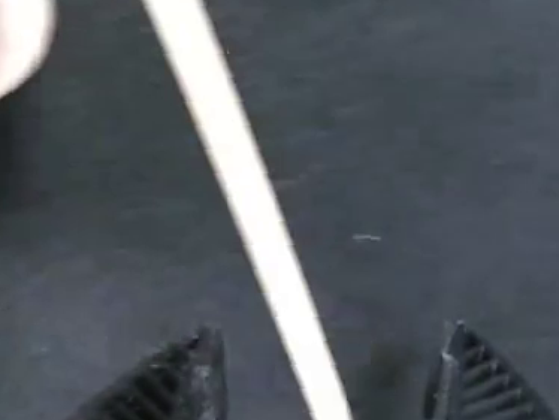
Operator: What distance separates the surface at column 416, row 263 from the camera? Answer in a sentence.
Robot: Measured from the camera, the surface at column 416, row 263 is 6.9 inches away.
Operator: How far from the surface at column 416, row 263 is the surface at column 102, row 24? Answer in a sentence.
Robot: Between the surface at column 102, row 24 and the surface at column 416, row 263, the distance is 3.7 inches.
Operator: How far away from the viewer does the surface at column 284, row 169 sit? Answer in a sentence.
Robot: The surface at column 284, row 169 has a depth from the camera of 6.6 inches.
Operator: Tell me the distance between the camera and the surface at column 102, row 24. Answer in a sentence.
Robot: The distance from the camera to the surface at column 102, row 24 is 6.0 inches.
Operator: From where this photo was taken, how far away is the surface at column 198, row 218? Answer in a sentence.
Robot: The depth at the surface at column 198, row 218 is 6.6 inches.
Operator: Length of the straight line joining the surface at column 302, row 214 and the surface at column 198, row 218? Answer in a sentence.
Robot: The segment joining the surface at column 302, row 214 and the surface at column 198, row 218 has a length of 1.0 inches.
